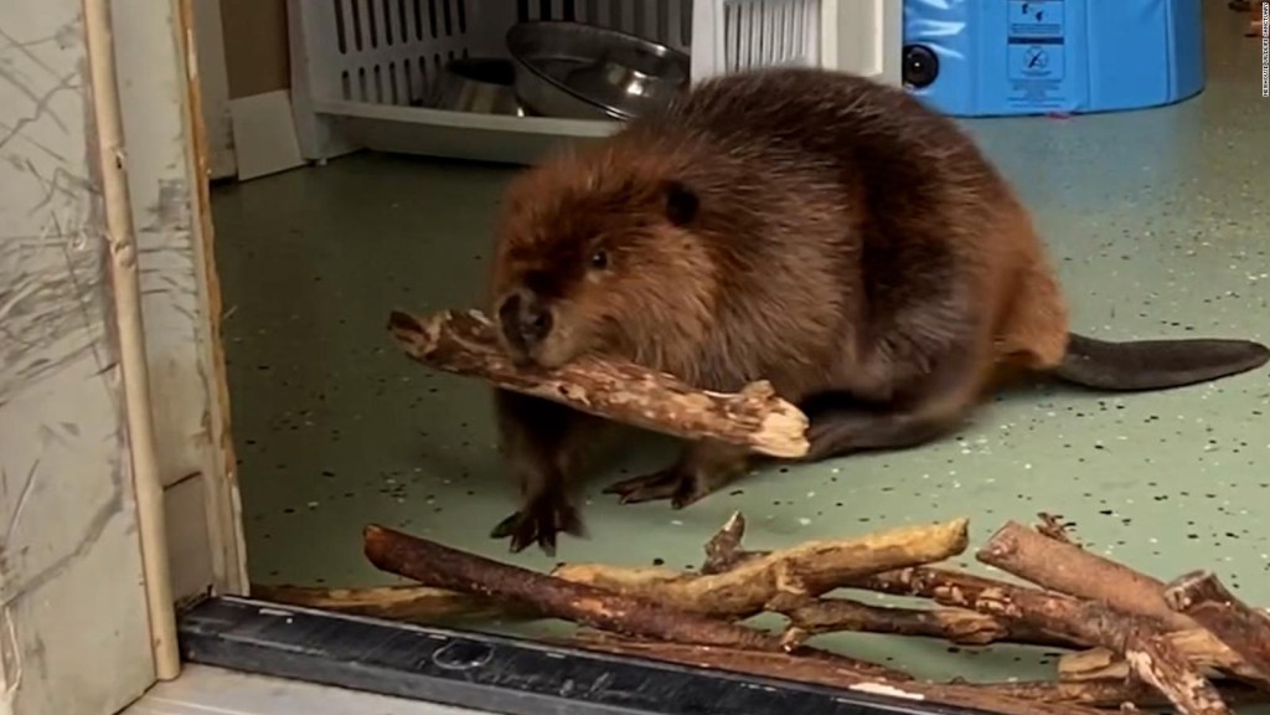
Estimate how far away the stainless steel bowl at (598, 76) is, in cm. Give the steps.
Opposite edges: (512, 63), (690, 73)
Physical size ≈ 30.8 cm
Apparent size = √((690 − 512)² + (73 − 63)²) = 178 px
Focal length ≈ 1750 px
Depth = focal length × physical size ÷ apparent size = 1750 × 30.8 ÷ 178 = 302.8 cm
